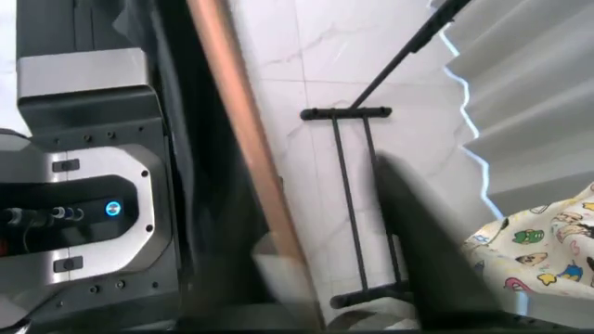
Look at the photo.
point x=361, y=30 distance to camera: 139.6 cm.
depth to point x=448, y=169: 131.1 cm.
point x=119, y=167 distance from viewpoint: 33.0 cm.
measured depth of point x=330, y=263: 108.9 cm.
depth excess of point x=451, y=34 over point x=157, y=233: 114.4 cm.
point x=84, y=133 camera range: 34.6 cm.
